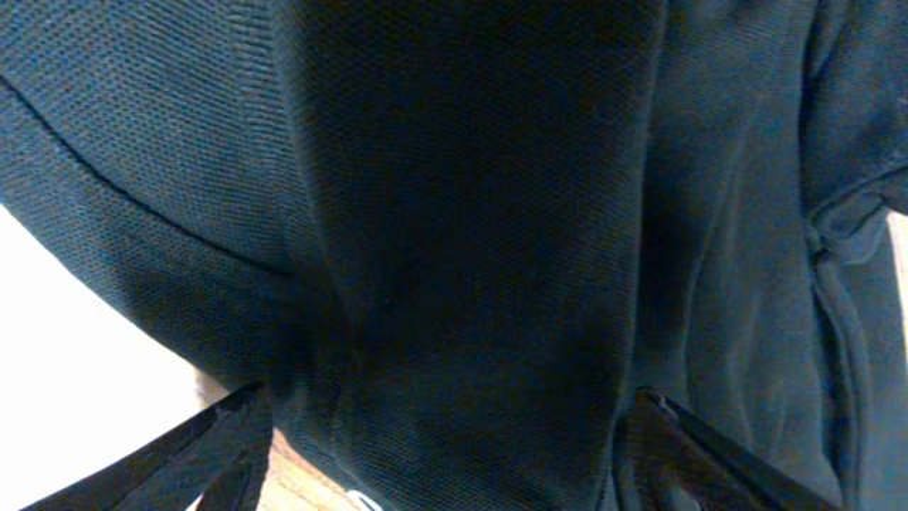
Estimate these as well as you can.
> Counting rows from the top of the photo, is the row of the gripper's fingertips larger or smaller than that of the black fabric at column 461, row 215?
larger
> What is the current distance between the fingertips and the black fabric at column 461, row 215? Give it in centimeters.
approx. 4.4 centimetres
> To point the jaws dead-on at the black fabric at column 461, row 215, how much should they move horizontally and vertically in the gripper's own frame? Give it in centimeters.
right by 0.2 centimetres and up by 4.3 centimetres
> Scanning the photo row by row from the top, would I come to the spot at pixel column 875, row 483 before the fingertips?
no
